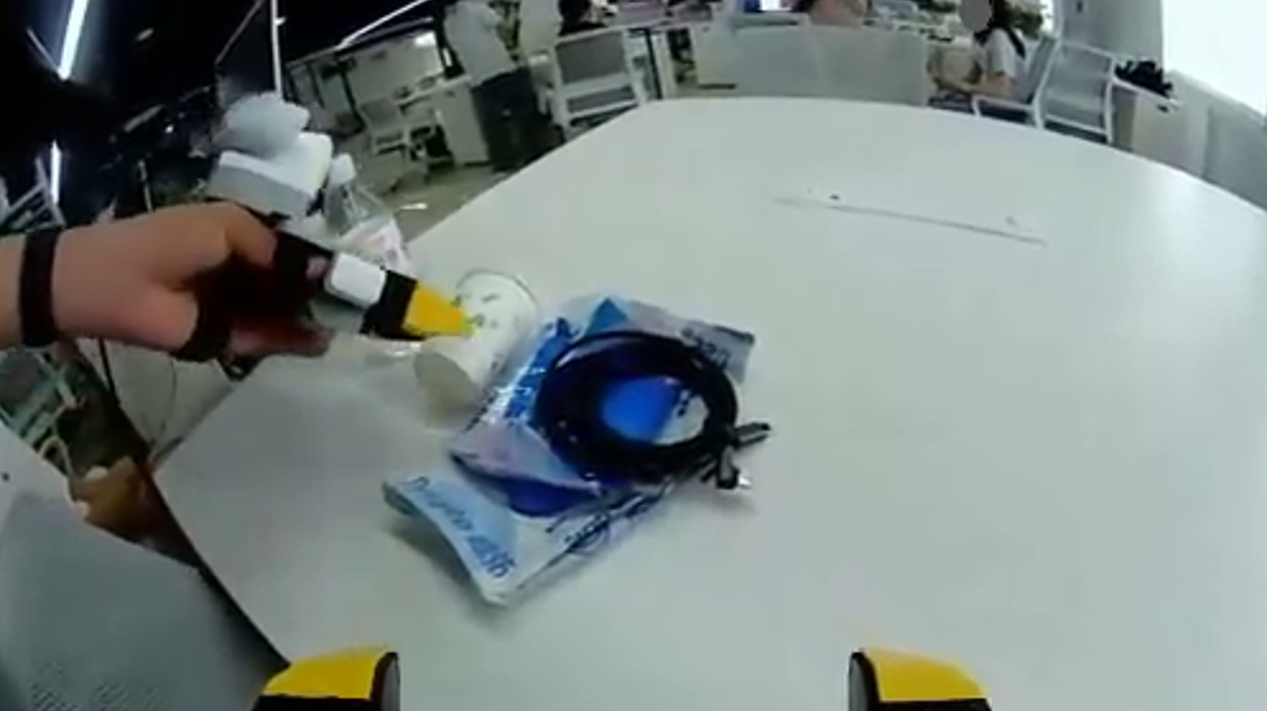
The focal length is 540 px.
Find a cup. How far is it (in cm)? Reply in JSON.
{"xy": [457, 368], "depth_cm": 33.2}
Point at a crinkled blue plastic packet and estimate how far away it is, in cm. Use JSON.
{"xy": [518, 516], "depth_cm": 27.4}
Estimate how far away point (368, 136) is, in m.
4.001
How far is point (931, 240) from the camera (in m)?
0.411
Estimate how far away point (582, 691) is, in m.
0.205
